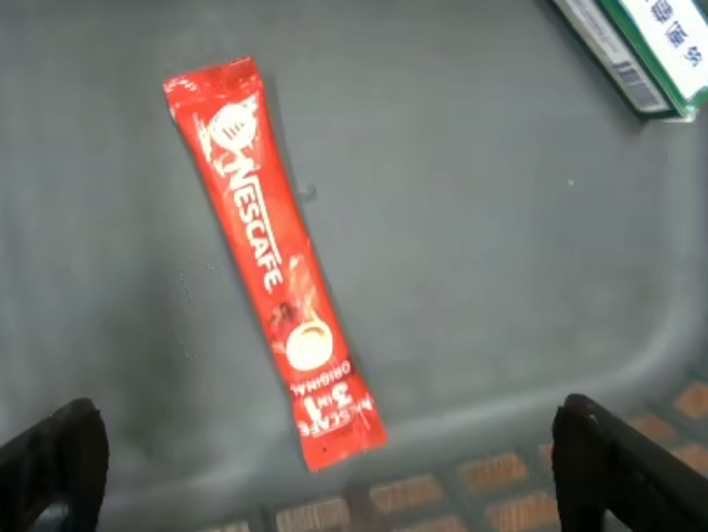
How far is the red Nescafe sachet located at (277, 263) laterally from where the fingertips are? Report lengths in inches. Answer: 0.8 in to the left, approximately.
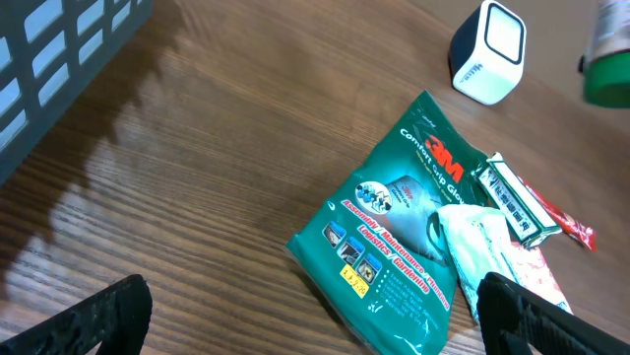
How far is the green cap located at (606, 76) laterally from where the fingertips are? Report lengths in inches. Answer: 9.5 in to the right, approximately.
